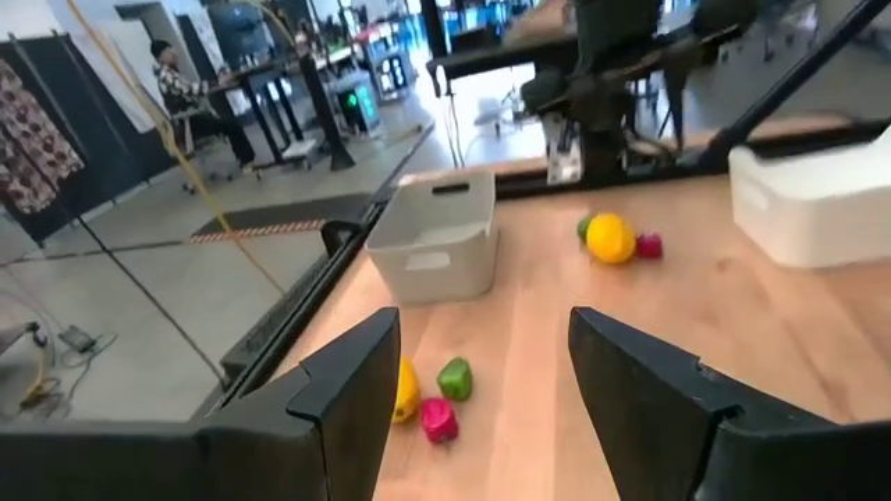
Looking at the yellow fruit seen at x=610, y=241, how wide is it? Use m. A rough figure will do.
The yellow fruit seen at x=610, y=241: about 0.06 metres.
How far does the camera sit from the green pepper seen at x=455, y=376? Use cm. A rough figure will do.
The depth is 39 centimetres.
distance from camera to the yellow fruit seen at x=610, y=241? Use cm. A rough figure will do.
50 centimetres.
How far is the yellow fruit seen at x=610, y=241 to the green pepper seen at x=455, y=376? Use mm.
It's about 234 millimetres.
